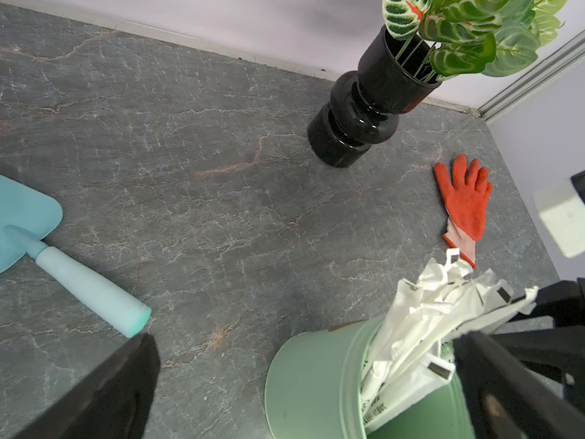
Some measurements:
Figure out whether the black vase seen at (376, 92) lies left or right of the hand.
right
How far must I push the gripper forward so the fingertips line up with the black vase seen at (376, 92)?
29.4 cm
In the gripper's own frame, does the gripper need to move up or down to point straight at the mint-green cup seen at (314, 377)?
down
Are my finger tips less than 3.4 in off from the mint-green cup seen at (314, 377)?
no
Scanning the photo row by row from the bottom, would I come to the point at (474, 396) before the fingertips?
yes
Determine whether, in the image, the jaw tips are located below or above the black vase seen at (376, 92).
below
